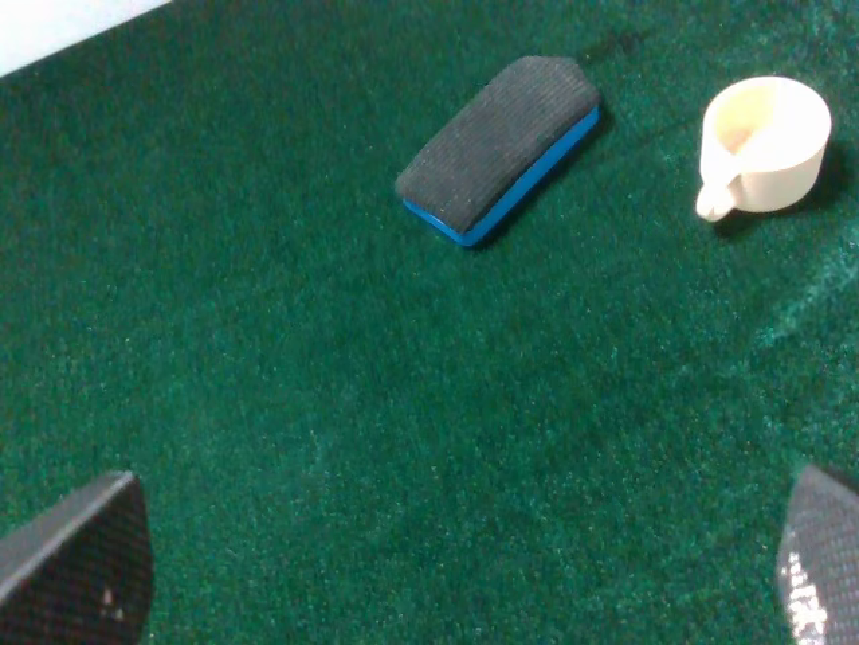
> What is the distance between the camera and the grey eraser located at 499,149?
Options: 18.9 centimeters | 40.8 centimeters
40.8 centimeters
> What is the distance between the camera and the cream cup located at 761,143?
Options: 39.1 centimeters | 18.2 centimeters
39.1 centimeters
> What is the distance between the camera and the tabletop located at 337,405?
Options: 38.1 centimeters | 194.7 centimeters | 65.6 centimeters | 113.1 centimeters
38.1 centimeters
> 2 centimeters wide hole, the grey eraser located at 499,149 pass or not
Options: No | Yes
No
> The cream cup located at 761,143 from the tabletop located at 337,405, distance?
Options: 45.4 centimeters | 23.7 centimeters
23.7 centimeters
